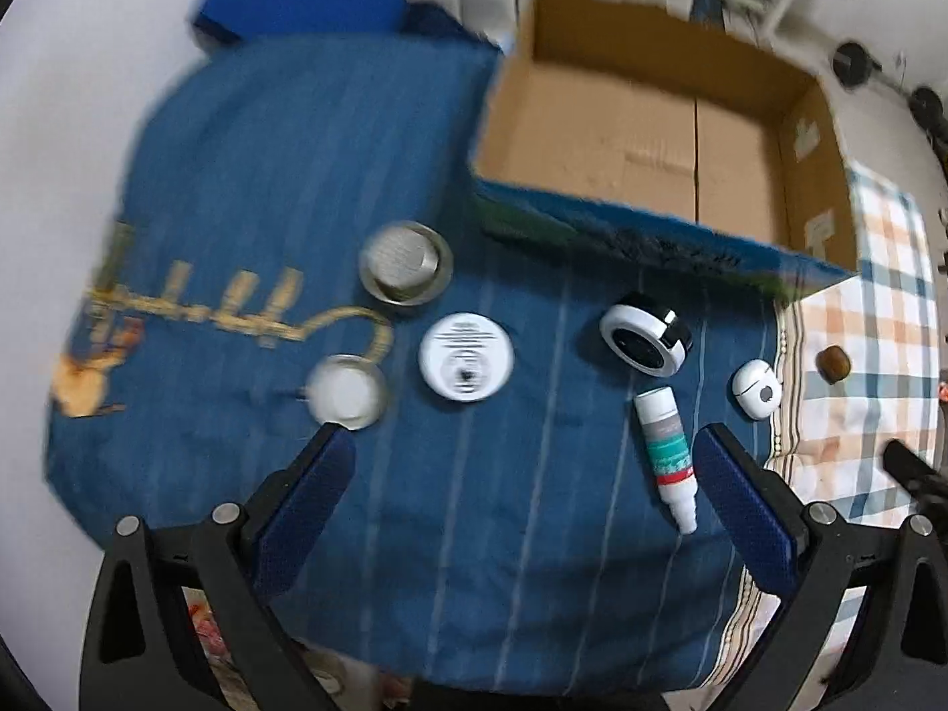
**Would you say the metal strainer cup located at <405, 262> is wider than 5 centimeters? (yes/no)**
yes

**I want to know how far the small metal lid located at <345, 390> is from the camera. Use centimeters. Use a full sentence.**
The small metal lid located at <345, 390> has a depth from the camera of 30.6 centimeters.

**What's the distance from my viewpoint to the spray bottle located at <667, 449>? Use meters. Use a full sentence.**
Measured from the camera, the spray bottle located at <667, 449> is 0.298 meters away.

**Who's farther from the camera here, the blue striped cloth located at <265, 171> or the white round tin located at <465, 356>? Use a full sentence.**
Comparing how far the blue striped cloth located at <265, 171> and the white round tin located at <465, 356> are from the camera, the farther is the blue striped cloth.

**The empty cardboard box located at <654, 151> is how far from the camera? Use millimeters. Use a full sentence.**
In camera coordinates, the empty cardboard box located at <654, 151> has a depth of 389 millimeters.

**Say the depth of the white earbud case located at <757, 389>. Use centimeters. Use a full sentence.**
From the viewpoint of this photo, the white earbud case located at <757, 389> is 32.2 centimeters away.

